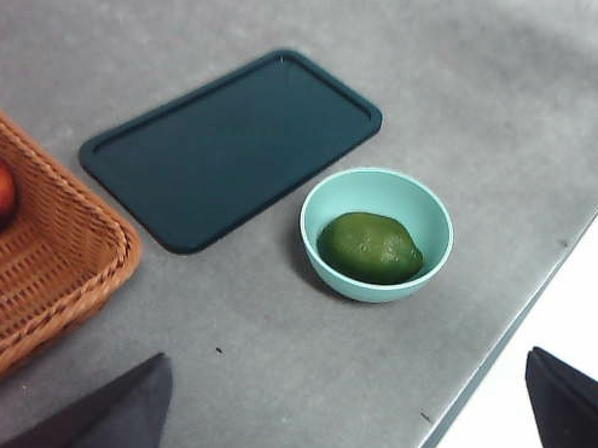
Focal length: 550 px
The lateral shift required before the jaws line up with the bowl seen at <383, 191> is 2.7 cm right.
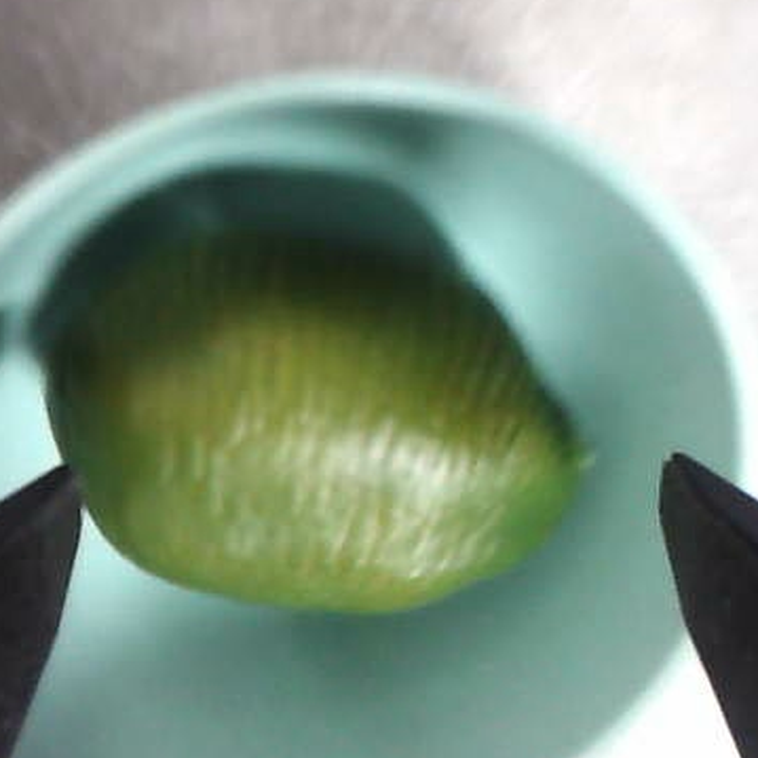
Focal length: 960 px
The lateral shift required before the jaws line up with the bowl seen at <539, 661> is 2.6 cm right.
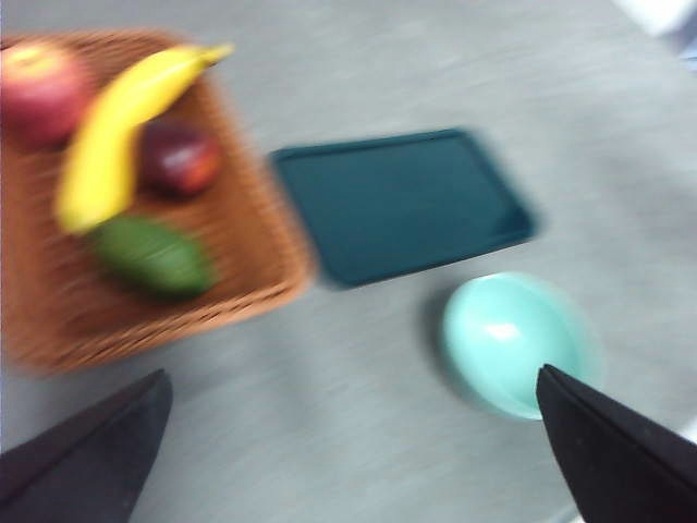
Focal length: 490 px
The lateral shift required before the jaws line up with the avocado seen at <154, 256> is 13.8 cm left.
